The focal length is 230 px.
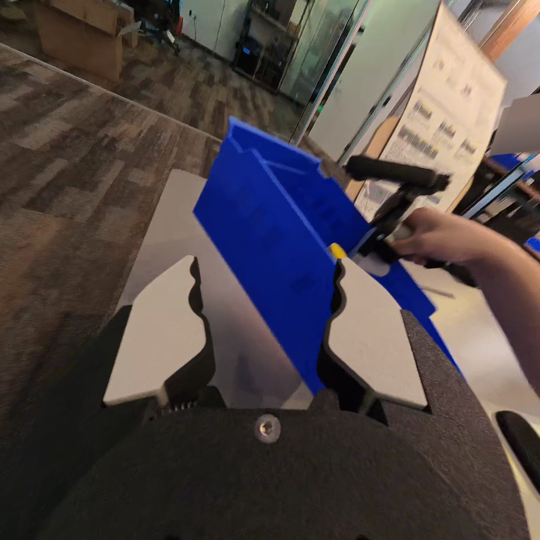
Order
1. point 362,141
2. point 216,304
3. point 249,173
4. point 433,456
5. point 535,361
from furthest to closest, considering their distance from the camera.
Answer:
point 362,141, point 216,304, point 535,361, point 249,173, point 433,456

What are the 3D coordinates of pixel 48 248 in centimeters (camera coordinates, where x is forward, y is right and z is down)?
(103.4, -100.9, -9.9)

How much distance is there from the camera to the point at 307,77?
15.885 ft

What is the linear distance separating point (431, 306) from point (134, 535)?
372mm

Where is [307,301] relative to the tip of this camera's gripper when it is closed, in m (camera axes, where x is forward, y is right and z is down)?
(0.043, 0.032, 0.034)

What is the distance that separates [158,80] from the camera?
2.962 m

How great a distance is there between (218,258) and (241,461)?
0.436 metres

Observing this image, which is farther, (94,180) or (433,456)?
(94,180)

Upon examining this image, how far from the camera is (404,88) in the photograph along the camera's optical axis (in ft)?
11.200

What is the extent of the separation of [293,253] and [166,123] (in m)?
2.805

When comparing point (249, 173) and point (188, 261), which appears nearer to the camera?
point (188, 261)

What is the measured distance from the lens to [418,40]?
3.070 meters

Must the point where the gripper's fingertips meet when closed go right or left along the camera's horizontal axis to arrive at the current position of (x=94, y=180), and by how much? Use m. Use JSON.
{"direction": "left", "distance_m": 1.088}

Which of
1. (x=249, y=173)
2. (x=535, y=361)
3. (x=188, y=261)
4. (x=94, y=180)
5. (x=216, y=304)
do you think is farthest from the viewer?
(x=94, y=180)

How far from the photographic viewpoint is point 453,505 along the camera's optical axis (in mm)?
40

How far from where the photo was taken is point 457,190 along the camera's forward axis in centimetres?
59.6

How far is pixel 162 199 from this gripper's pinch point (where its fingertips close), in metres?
0.451

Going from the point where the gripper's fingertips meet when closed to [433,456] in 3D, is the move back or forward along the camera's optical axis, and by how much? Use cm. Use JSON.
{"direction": "back", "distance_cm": 9.5}

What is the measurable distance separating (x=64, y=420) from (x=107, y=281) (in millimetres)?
1229

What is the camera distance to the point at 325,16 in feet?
14.174

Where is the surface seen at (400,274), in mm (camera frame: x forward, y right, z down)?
(330, 191, 7)

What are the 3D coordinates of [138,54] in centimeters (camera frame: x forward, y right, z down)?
(324.7, -188.8, -309.0)

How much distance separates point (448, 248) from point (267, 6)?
276.07 inches

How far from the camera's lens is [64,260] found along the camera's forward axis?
102.9cm

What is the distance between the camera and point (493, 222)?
1295 mm

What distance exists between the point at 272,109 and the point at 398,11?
7.767 ft

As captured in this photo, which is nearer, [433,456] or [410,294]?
[433,456]
